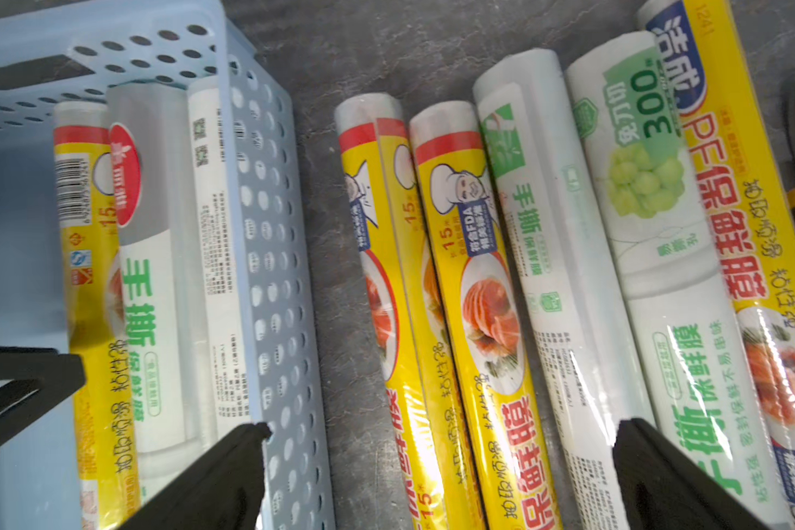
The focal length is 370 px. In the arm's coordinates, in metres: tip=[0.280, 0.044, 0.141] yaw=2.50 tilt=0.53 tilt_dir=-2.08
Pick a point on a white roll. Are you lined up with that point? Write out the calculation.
White roll: pixel (551, 216)
Where the gripper would land: (454, 357)
Error right in the picture ≈ 0.049 m
Error up in the picture ≈ 0.069 m
Picture right, in the arm's axes = (cos(yaw), sin(yaw)) = (cos(2.50), sin(2.50)) = (-0.801, 0.598)
Picture up, in the arm's axes = (-sin(yaw), cos(yaw)) = (-0.598, -0.801)
Move = error right × picture right + error up × picture up = 0.049 × (-0.801, 0.598) + 0.069 × (-0.598, -0.801) = (-0.081, -0.026) m
New position = tip + move = (0.280, 0.044) + (-0.081, -0.026) = (0.199, 0.018) m
Distance to move = √((-0.081)² + (-0.026)²) = 0.085 m
Lined up (within 0.02 m)? 0.085 ≥ 0.02, so no
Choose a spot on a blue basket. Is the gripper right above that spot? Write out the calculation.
Blue basket: pixel (7, 259)
Where the gripper would land: (454, 357)
Error right in the picture ≈ -0.317 m
Error up in the picture ≈ 0.049 m
Picture right, in the arm's axes = (cos(yaw), sin(yaw)) = (cos(2.50), sin(2.50)) = (-0.801, 0.598)
Picture up, in the arm's axes = (-sin(yaw), cos(yaw)) = (-0.598, -0.801)
Move = error right × picture right + error up × picture up = -0.317 × (-0.801, 0.598) + 0.049 × (-0.598, -0.801) = (0.225, -0.229) m
New position = tip + move = (0.280, 0.044) + (0.225, -0.229) = (0.505, -0.185) m
Distance to move = √(0.225² + (-0.229)²) = 0.321 m
Lined up (within 0.02 m)? 0.321 ≥ 0.02, so no
